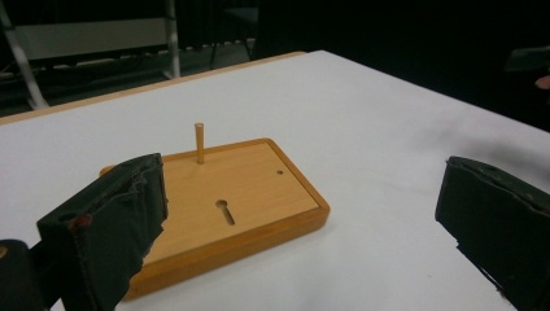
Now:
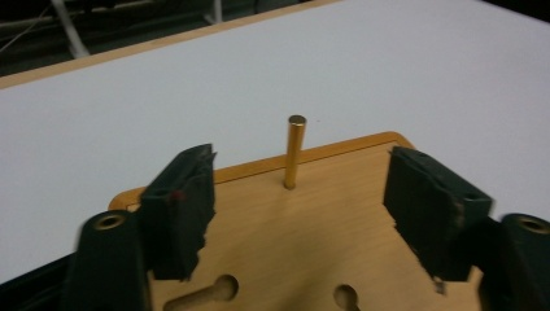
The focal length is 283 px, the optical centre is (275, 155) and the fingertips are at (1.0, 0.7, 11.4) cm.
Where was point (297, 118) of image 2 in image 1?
[199, 124]
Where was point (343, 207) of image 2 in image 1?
[230, 171]
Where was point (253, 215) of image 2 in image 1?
[178, 175]
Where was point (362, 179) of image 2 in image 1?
[244, 159]
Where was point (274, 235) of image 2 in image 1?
[189, 182]
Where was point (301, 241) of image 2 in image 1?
[203, 184]
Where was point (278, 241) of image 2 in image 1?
[190, 185]
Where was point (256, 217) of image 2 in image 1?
[179, 175]
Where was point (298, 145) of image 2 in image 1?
[202, 138]
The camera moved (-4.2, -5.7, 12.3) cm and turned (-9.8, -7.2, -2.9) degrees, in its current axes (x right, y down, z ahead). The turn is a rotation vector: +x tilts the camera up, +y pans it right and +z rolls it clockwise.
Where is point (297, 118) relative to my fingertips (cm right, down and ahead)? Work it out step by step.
In image 1: (199, 124)
Lens distortion: small
With the camera's turn undone = (199, 124) rotated by (9.8, 7.2, 2.9) degrees = (237, 72)
Disparity in x = 237 - 297 = -60 px
Pixels from centre = 237 - 275 = -38 px
Depth = (focal length * move right - pixels from centre * move ahead) / disparity = (283 * (-4.2) - (-38) * 12.3) / (-60) = (-1188.6 - (-467.4)) / (-60) = -721.2 / (-60) = 12.0 cm
Right of the camera = (x - centre x) * depth / focal length = (297 - 275) * 12.0 / 283 = 0.9 cm
Down from the camera = (y - centre y) * depth / focal length = (118 - 155) * 12.0 / 283 = -1.6 cm
From the fingertips = (right, down, depth) - fingertips = (0.9, -1.6, 12.0) - (1.0, 0.7, 11.4) = (-0.1, -2.3, 0.6) cm
Between the fingers? no
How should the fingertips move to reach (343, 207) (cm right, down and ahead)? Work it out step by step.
In image 1: (230, 171)
Lens distortion: small
With the camera's turn undone = (230, 171) rotated by (9.8, 7.2, 2.9) degrees = (266, 121)
Disparity in y = 121 - 207 = -86 px
Pixels from centre = 121 - 155 = -34 px
Depth = (focal length * move down - pixels from centre * move ahead) / disparity = (283 * (-5.7) - (-34) * 12.3) / (-86) = (-1613.1 - (-418.2)) / (-86) = -1194.9 / (-86) = 13.9 cm
Right of the camera = (x - centre x) * depth / focal length = (343 - 275) * 13.9 / 283 = 3.3 cm
Down from the camera = (y - centre y) * depth / focal length = (207 - 155) * 13.9 / 283 = 2.6 cm
From the fingertips = (right, down, depth) - fingertips = (3.3, 2.6, 13.9) - (1.0, 0.7, 11.4) = (2.3, 1.9, 2.5) cm
Between the fingers? no
